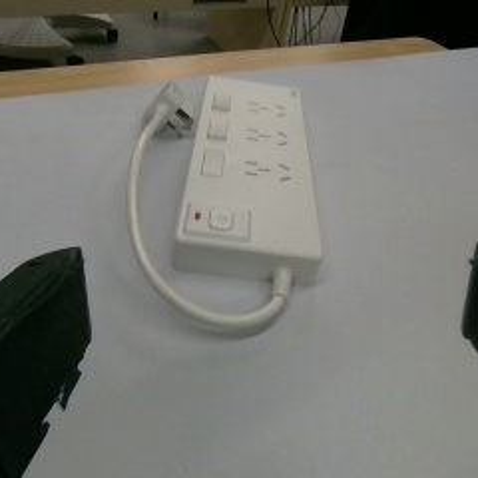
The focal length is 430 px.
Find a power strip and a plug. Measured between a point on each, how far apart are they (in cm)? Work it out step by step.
Power strip: pixel (247, 232), depth ≈ 25.1 cm
Plug: pixel (168, 102), depth ≈ 33.4 cm
Offset across the image ≈ 11.7 cm
Depth offset = 33.4 - 25.1 = 8.3 cm
Straight-line distance = √(offset across the image² + depth offset²) = √(11.7² + 8.3²) = 14.3 cm
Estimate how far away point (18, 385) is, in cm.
6.7
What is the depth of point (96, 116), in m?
0.367
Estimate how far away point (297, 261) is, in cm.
24.9
